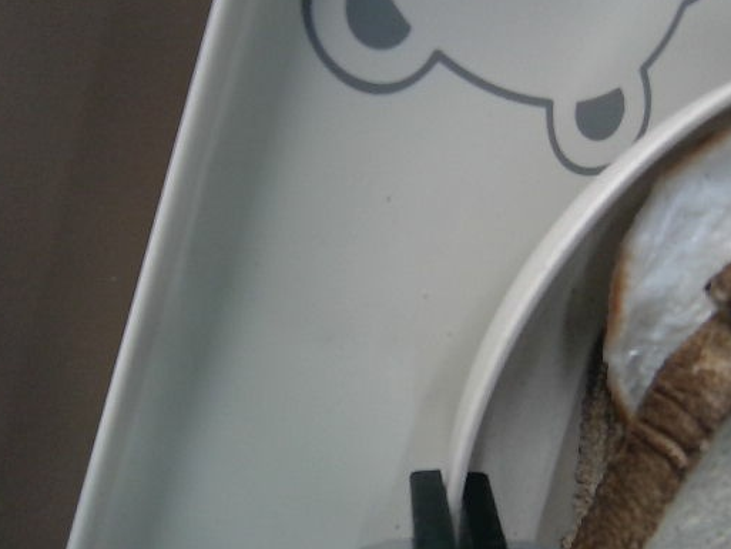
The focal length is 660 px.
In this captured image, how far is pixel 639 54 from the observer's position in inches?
7.19

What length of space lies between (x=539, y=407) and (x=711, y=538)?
53 mm

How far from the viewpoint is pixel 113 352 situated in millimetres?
153

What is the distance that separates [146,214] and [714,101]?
13.8cm

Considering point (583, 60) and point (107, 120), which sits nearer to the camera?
point (107, 120)

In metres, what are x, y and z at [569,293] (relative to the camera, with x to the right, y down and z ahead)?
(0.051, 0.005, 0.163)

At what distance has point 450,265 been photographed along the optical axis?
0.588 feet

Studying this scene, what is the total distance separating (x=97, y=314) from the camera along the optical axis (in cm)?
14.9

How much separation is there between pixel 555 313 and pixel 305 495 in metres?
0.084

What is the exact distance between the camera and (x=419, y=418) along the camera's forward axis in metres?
0.189

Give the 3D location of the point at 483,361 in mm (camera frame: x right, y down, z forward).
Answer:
(28, 21, 155)

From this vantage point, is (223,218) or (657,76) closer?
(223,218)

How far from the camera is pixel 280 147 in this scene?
15.3cm

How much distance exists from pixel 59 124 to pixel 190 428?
0.075 meters

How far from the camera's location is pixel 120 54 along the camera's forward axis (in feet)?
0.451

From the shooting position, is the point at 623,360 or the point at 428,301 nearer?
the point at 623,360

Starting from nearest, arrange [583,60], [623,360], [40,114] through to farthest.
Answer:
[40,114] → [623,360] → [583,60]

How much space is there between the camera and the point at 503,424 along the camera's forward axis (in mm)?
169

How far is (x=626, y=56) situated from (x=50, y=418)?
174mm

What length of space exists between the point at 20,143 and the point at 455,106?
0.098 m

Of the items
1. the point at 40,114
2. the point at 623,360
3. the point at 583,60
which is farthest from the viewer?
the point at 583,60

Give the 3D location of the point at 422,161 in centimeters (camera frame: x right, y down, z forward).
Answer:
(1.5, -2.9, 16.8)

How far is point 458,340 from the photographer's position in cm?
18.7
